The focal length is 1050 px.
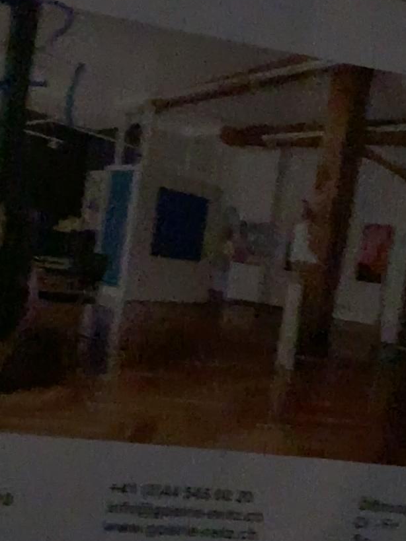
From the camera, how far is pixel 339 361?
3.47 meters

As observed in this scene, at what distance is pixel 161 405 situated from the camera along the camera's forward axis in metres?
3.32

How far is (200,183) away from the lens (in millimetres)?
3289

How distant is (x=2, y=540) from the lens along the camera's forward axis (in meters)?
3.21

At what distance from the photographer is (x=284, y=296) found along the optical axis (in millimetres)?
3399

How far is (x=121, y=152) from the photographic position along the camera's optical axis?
126 inches

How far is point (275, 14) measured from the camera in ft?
10.9

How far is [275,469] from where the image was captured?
3.44 m

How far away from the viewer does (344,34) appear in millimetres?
3401

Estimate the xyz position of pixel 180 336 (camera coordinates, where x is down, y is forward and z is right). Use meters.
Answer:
(0.21, 3.32, -0.07)
